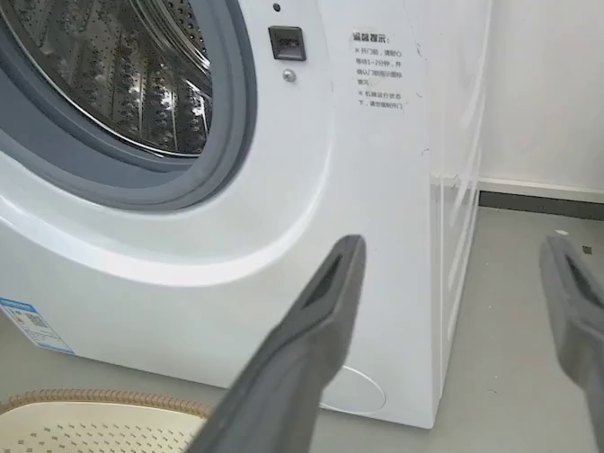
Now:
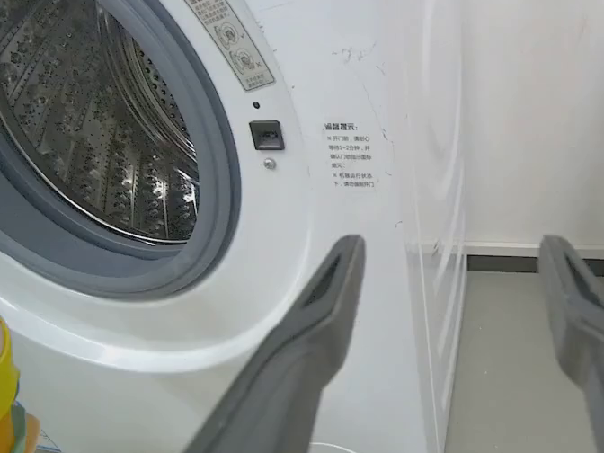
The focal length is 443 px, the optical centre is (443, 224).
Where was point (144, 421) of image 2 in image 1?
[156, 330]
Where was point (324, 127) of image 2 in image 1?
[351, 37]
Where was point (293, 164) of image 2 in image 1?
[315, 77]
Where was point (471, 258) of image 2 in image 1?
[483, 194]
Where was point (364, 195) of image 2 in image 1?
[390, 117]
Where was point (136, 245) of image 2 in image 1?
[145, 156]
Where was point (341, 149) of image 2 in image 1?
[370, 64]
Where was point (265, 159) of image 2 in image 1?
[284, 70]
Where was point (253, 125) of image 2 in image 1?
[273, 30]
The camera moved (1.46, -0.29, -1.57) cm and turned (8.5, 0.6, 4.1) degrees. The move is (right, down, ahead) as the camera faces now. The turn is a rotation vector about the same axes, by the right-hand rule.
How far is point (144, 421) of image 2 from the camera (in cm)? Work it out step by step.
In image 1: (156, 330)
Lens distortion: small
With the camera's turn undone = (156, 330) rotated by (-8.5, -0.6, -4.1) degrees = (145, 426)
Parallax in y = 426 - 421 = 5 px, too small to triangulate
Estimated depth: about 51.5 cm
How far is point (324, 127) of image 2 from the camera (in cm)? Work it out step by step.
In image 1: (351, 37)
Lens distortion: small
With the camera's turn undone = (351, 37) rotated by (-8.5, -0.6, -4.1) degrees = (340, 117)
Parallax in x = 340 - 324 = 16 px
Pixels from centre = 340 - 443 = -103 px
Depth = (focal length * move right - pixels from centre * move ahead) / parallax = (443 * 1.46 - (-103) * (-1.57)) / 16 = (646.78 - 161.71) / 16 = 485.07 / 16 = 30.3 cm
